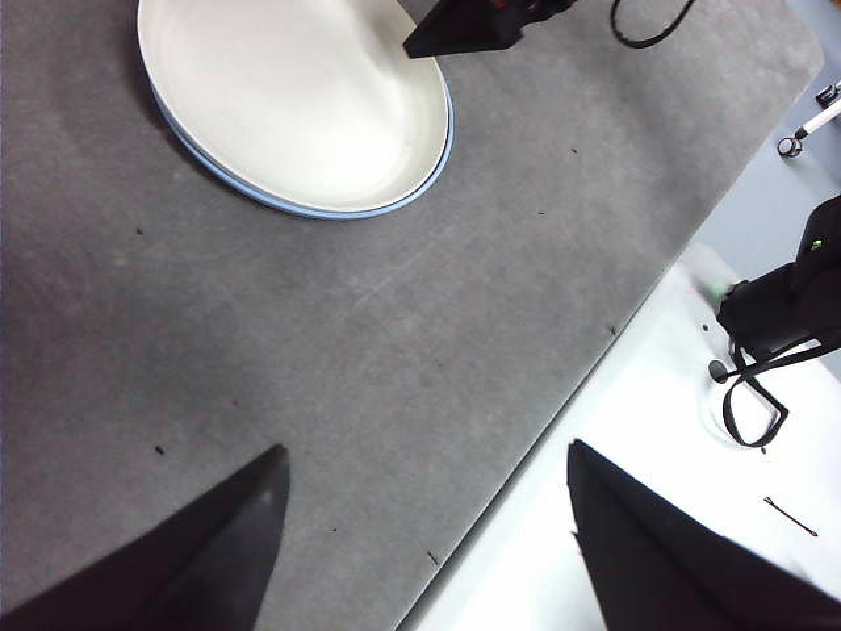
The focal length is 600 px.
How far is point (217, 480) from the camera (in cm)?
30.7
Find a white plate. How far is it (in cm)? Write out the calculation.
Pixel: (298, 99)
Opposite edges: (162, 109), (451, 109)
Size in the image = 451 - 162 = 289 px
Actual size ~ 19.4 cm
Distance = focal length * actual size / size in the image = 600 * 19.4 / 289 = 40.3 cm
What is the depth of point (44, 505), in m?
0.274
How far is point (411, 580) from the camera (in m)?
0.330
